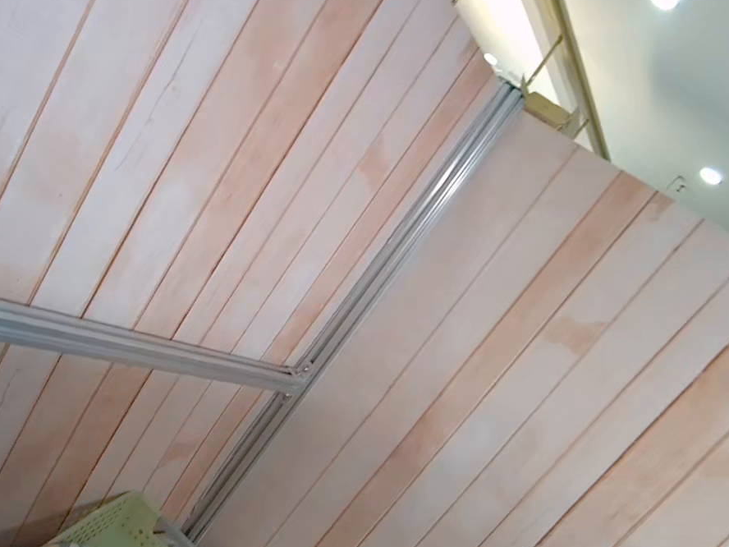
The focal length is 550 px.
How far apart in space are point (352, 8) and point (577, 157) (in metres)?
0.403

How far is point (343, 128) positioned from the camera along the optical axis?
784 mm

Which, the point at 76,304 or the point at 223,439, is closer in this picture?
the point at 76,304

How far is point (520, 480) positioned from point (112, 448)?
2.024 ft

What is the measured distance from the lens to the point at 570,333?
32.35 inches

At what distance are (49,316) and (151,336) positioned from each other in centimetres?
14.8

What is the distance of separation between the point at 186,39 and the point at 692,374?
716 millimetres

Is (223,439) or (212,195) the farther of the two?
(223,439)

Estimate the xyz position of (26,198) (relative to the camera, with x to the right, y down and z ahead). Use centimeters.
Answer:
(-34.6, -7.0, 55.1)

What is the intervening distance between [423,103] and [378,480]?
55.5cm

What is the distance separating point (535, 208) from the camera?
89.4cm

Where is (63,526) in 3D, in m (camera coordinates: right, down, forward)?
(-0.483, 0.379, 0.807)

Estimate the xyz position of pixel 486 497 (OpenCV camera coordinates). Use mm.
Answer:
(180, 317, 811)

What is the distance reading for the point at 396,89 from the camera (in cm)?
80.6

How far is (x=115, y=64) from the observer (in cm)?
55.0

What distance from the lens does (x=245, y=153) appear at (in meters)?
0.702

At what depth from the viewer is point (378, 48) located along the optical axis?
75.2 centimetres

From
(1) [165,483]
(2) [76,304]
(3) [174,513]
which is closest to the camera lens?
(2) [76,304]

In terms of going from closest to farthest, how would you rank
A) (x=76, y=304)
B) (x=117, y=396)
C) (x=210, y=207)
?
(x=76, y=304) → (x=210, y=207) → (x=117, y=396)

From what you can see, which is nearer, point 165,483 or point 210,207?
point 210,207

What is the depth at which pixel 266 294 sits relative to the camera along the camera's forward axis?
2.797ft

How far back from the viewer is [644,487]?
727 mm

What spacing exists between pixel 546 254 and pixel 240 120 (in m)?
0.484
